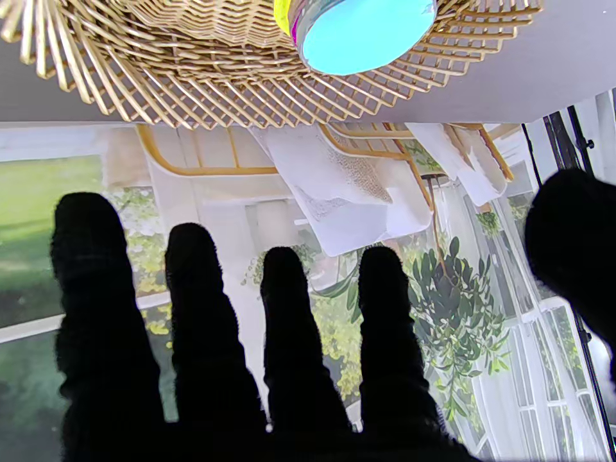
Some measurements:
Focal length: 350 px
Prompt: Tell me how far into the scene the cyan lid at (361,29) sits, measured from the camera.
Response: About 0.214 meters from the camera.

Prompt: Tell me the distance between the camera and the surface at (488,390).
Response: It's about 0.795 meters away.

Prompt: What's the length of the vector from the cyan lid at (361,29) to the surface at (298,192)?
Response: ~0.323 meters

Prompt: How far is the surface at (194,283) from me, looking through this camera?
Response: Looks like 0.121 meters.

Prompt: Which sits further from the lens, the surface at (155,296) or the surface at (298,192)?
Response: I'd go with the surface at (298,192).

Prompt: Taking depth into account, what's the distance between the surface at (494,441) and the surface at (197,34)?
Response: The distance is about 0.925 meters.

